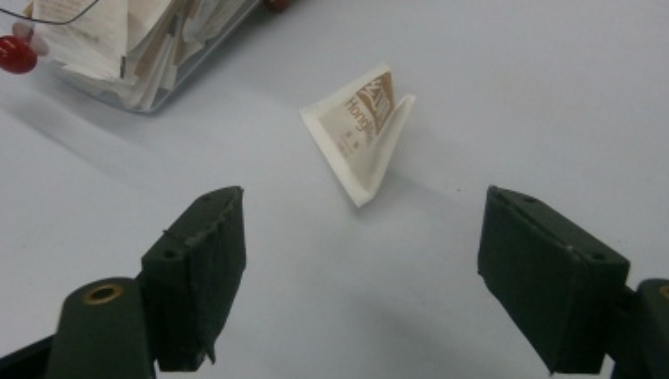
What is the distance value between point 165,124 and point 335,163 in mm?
91

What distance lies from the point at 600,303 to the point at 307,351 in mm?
93

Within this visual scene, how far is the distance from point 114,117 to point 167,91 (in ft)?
0.10

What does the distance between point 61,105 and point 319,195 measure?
0.503 ft

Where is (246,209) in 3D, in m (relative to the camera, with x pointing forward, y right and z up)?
(0.164, -0.037, -0.009)

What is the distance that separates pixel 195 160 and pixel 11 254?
3.24 inches

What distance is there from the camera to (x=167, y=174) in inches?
6.90

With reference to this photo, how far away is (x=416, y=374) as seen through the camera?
128 millimetres

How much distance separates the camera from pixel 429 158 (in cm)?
17.8

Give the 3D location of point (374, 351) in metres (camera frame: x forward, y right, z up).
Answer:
(0.132, 0.014, -0.055)

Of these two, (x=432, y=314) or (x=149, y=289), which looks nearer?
(x=149, y=289)

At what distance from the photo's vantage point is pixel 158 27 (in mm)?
177

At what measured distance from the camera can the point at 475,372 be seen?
0.418ft

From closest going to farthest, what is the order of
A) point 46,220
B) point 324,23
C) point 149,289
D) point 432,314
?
1. point 149,289
2. point 432,314
3. point 46,220
4. point 324,23

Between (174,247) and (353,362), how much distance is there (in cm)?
8.6

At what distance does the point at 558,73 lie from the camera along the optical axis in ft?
0.69

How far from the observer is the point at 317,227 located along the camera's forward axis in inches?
6.25

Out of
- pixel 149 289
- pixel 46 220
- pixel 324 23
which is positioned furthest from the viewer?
pixel 324 23

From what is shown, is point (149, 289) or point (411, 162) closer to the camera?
point (149, 289)

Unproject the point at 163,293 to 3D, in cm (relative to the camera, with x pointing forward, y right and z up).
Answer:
(6.6, -3.0, -1.8)

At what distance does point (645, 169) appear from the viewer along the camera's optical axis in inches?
6.83

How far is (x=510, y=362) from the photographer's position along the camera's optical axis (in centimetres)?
12.9
